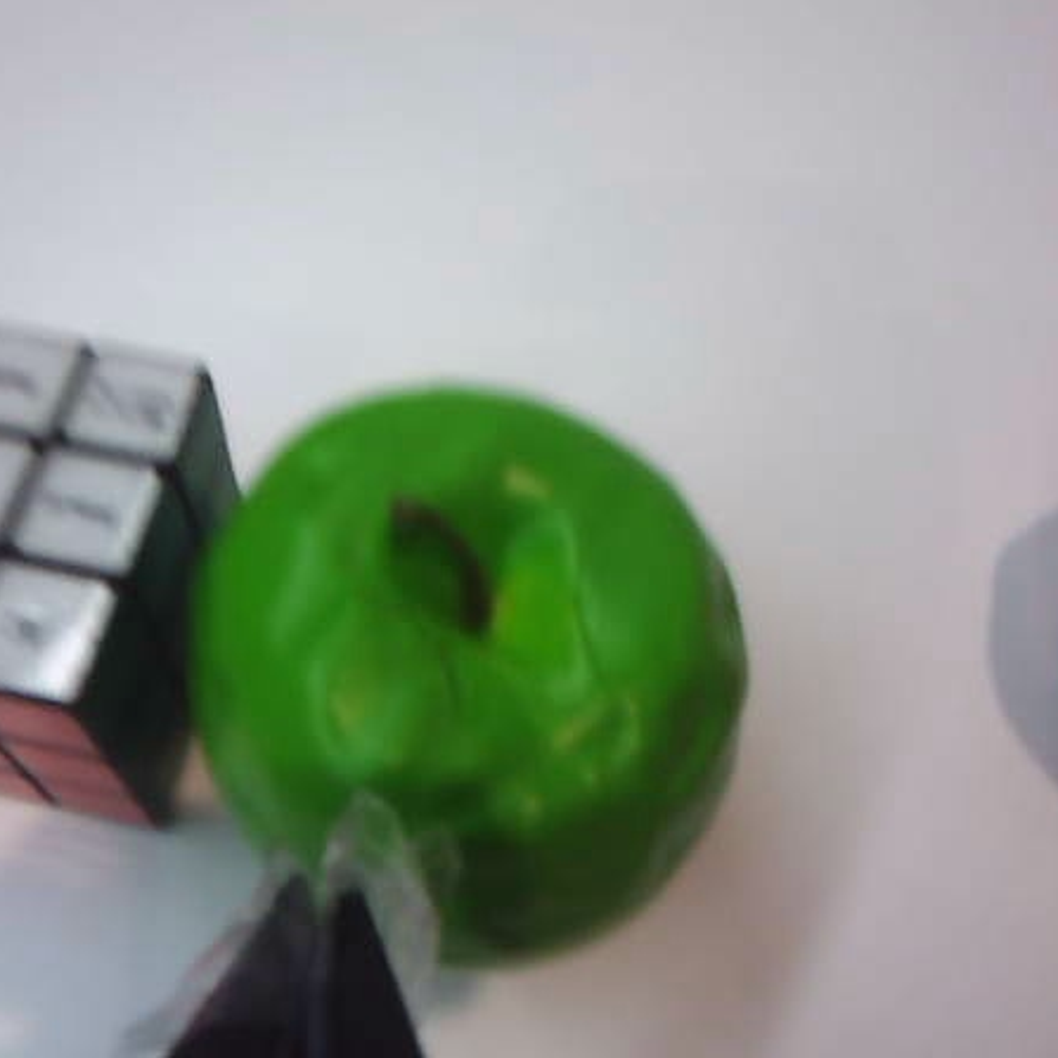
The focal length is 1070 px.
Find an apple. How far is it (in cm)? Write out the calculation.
Location: (467, 618)
Endpoints: (232, 517), (710, 810)
Span in the image = sqrt((710 - 232)^2 + (810 - 517)^2) = 561 px
Actual span: about 7.4 cm
Distance = focal length * actual span / span in the image = 1070 * 7.4 / 561 = 14.1 cm
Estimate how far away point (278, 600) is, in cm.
13.5
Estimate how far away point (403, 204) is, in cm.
26.4
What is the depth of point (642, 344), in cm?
24.3
